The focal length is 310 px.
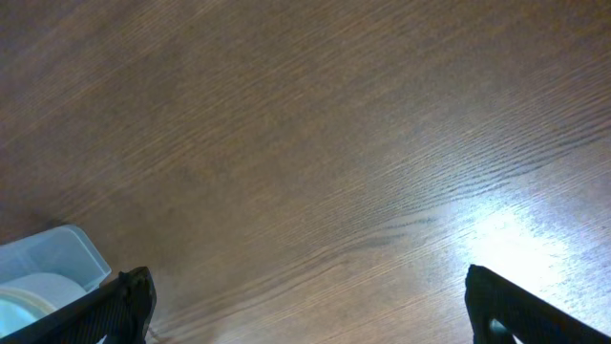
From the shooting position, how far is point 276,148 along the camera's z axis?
0.297m

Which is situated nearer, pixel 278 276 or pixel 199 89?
pixel 199 89

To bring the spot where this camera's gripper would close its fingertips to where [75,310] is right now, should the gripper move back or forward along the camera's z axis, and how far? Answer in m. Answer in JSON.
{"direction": "back", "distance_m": 0.026}

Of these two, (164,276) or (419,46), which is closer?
(419,46)

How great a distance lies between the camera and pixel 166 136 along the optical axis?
30.1cm

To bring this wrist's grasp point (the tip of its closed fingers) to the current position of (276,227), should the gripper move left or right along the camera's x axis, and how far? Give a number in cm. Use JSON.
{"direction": "left", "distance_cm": 2.6}

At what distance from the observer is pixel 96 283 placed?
315 millimetres

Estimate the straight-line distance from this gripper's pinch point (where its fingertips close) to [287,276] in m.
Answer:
0.241

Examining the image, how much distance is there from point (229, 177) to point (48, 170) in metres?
0.191

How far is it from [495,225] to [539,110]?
11.2cm

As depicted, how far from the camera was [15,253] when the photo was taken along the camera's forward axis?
0.285m

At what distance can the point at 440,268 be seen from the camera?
31.1 centimetres

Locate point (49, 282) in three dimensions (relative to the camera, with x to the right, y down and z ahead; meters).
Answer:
(-0.225, 0.099, 0.273)

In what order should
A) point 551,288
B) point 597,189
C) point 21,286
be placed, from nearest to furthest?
point 21,286 → point 597,189 → point 551,288

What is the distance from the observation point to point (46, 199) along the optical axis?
322 millimetres

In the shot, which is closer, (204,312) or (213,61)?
(213,61)

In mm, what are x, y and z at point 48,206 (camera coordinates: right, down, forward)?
(-269, 38, 324)

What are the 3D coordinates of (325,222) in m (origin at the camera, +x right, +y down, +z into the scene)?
(0.022, 0.051, 0.309)

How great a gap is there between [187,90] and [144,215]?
0.449ft

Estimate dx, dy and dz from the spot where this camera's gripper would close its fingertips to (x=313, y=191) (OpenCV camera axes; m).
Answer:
(0.011, -0.015, 0.208)

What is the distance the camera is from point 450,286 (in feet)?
1.031

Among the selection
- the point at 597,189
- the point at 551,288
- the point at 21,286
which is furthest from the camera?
the point at 551,288

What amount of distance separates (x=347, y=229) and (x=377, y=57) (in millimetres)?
164

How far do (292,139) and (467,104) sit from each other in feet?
0.531

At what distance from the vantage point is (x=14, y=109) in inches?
12.03

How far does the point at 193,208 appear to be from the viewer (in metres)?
0.315

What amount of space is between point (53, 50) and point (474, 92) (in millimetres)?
394
